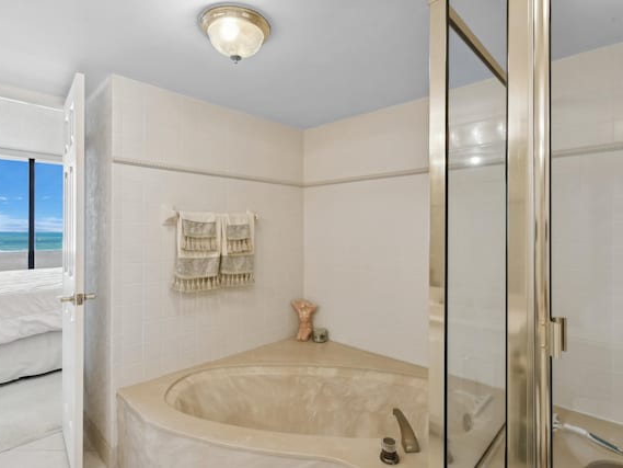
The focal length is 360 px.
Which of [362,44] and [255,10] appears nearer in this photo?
[255,10]

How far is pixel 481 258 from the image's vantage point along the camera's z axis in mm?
1041

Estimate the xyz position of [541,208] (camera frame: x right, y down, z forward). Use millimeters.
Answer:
(574, -63, 911)

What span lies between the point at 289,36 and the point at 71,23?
36.3 inches

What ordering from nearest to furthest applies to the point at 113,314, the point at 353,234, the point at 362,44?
the point at 362,44 → the point at 113,314 → the point at 353,234

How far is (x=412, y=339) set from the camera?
2.43m

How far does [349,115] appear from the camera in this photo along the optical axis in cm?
272

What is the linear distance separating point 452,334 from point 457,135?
53 centimetres

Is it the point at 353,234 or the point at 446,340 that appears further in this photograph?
the point at 353,234

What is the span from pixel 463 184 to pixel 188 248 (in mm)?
1709

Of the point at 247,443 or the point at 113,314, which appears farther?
the point at 113,314

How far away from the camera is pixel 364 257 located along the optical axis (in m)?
2.70

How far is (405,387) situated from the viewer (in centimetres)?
224

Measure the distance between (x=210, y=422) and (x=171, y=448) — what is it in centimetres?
20

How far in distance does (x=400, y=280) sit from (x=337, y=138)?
3.94ft

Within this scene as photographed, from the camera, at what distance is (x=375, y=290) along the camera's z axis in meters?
2.64

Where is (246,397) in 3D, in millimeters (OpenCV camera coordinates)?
(-422, 1062, 2303)

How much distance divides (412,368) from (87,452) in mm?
2087

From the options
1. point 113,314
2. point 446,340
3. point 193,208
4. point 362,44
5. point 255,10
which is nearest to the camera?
point 446,340

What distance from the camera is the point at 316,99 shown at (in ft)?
7.77

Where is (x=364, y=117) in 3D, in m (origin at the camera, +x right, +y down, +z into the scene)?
(0.39, -0.87, 2.68)

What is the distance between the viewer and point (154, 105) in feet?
6.97

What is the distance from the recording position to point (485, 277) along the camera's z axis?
41.2 inches
